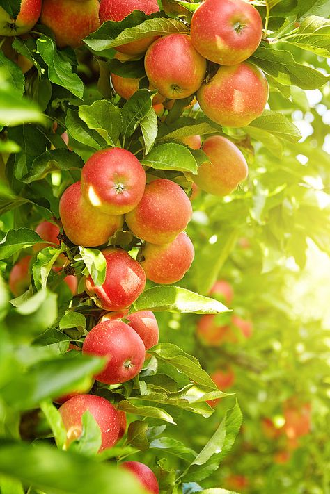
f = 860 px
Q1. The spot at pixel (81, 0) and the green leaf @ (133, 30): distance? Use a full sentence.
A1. The distance separating the spot at pixel (81, 0) and the green leaf @ (133, 30) is roughly 11.0 centimeters.

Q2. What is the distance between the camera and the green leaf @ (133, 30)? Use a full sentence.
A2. As far as I can tell, the green leaf @ (133, 30) is 86.5 centimeters from the camera.

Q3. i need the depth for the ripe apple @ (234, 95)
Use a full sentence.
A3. Along the camera's viewing axis, the ripe apple @ (234, 95) is 87.5 centimeters out.

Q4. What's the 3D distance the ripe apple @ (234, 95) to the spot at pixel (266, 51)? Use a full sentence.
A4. The direct distance between the ripe apple @ (234, 95) and the spot at pixel (266, 51) works out to 6.2 centimeters.

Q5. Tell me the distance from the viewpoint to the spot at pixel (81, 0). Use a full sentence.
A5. The distance from the camera to the spot at pixel (81, 0) is 94.2 centimeters.

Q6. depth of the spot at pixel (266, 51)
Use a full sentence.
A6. Seen from the camera, the spot at pixel (266, 51) lies at a depth of 89.3 centimeters.

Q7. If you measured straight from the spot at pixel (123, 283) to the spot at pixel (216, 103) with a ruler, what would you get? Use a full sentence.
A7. Between the spot at pixel (123, 283) and the spot at pixel (216, 103), the distance is 20.9 centimeters.

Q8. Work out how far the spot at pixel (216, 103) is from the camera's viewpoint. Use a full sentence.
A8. Looking through the camera, the spot at pixel (216, 103) is about 88.9 centimeters away.

